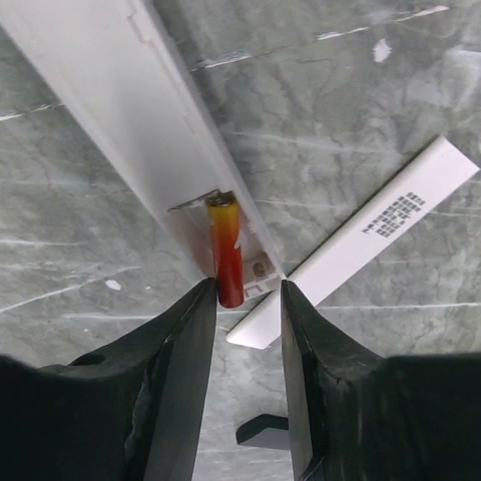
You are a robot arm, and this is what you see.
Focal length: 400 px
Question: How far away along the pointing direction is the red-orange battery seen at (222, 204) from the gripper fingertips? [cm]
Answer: Around 0.7 centimetres.

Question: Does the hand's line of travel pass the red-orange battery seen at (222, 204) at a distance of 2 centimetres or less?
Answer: No.

